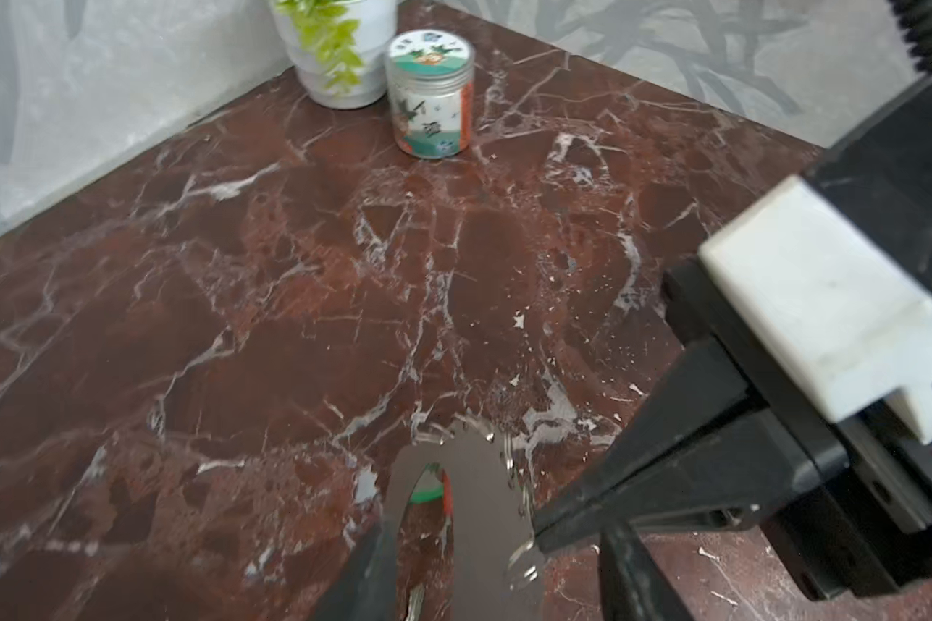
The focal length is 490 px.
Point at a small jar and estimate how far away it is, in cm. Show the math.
Position in the image: (430, 59)
Edge pixels: (388, 93), (472, 93)
Size in the image = 472 - 388 = 84 px
Actual size ≈ 8.0 cm
Depth = focal length · actual size / size in the image = 490 · 8.0 / 84 = 46.7 cm
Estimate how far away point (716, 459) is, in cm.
13.6
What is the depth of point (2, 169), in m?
0.42
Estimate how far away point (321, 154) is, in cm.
49.5
